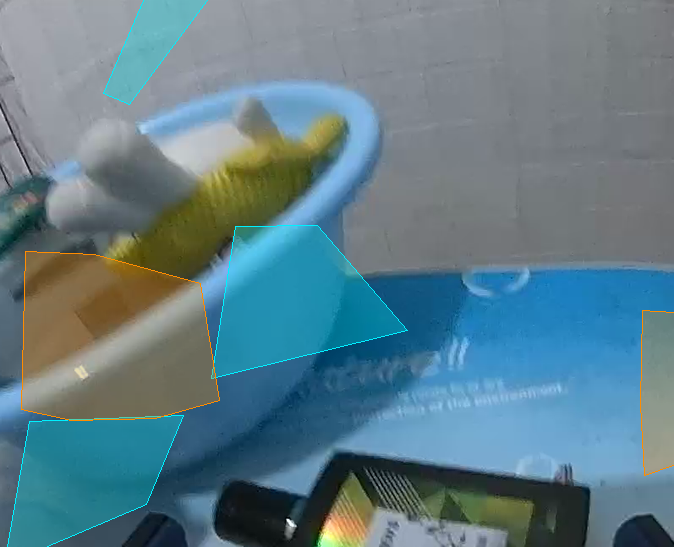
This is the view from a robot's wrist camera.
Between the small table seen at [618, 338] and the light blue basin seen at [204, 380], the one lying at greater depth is the small table.
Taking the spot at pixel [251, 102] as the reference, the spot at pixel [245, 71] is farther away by 0.47m.
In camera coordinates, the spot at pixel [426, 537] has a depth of 0.13m.
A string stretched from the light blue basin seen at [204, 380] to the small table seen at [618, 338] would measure 0.17m.
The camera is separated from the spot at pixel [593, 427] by 0.17m.
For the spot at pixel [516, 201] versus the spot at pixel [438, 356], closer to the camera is the spot at pixel [438, 356].
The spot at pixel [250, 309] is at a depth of 0.16m.
